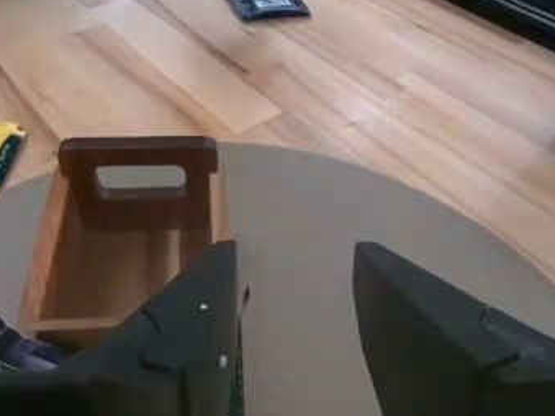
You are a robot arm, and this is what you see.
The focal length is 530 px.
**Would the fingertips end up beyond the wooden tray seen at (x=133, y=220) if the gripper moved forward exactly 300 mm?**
Yes

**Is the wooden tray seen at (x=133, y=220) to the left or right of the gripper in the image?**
Left

